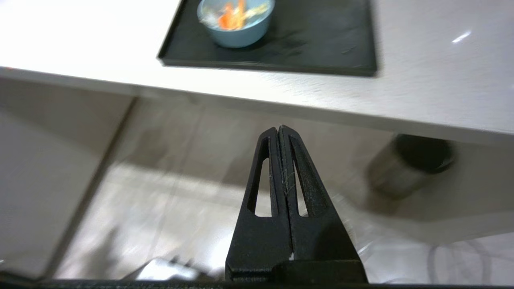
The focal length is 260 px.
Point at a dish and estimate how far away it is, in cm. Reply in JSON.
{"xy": [241, 38], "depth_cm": 43.0}
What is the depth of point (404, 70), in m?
0.410
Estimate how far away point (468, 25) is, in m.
0.443
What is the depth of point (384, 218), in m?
1.117
